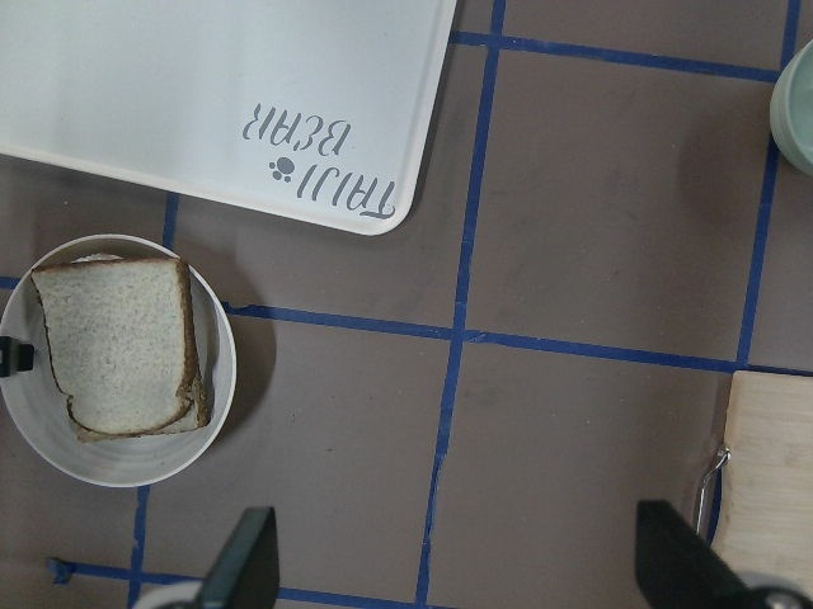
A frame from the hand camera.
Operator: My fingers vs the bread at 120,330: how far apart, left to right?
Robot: That's 9.3 in left.
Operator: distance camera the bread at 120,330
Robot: I'd say 17.8 in.
